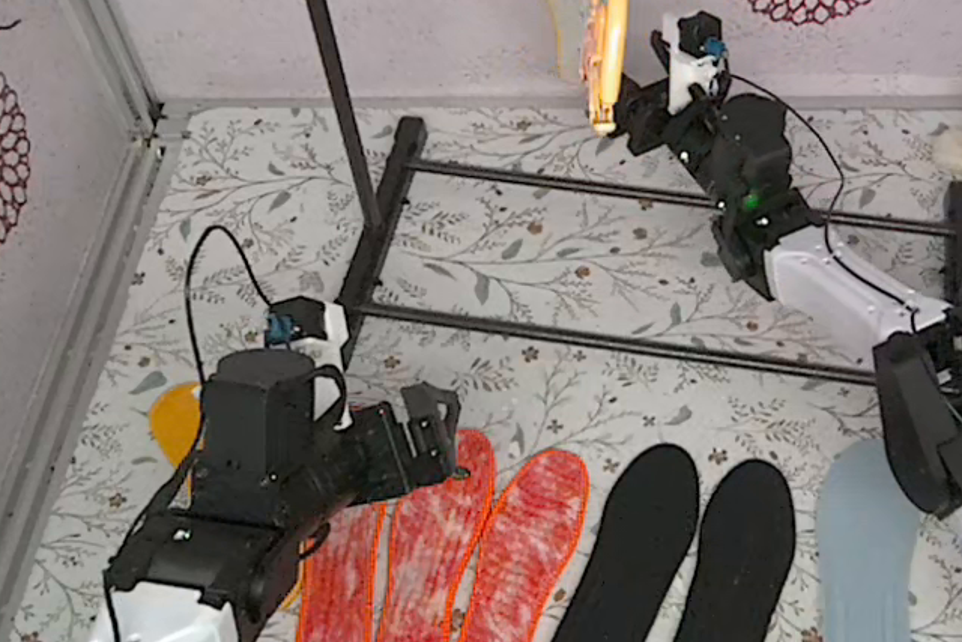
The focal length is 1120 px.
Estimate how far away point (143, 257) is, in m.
1.11
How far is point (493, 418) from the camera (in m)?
0.99
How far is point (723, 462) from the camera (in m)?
0.97
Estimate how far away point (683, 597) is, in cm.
88.7
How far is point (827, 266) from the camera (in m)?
0.88
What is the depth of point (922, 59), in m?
1.25
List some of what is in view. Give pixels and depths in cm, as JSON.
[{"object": "orange trimmed white insole", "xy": [523, 545], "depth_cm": 91.4}]
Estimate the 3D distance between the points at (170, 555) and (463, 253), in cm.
54.4
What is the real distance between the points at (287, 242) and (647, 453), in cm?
42.5
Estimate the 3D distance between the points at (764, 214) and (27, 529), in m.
0.68
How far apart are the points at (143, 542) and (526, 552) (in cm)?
37.1
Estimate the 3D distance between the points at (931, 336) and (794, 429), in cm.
23.5
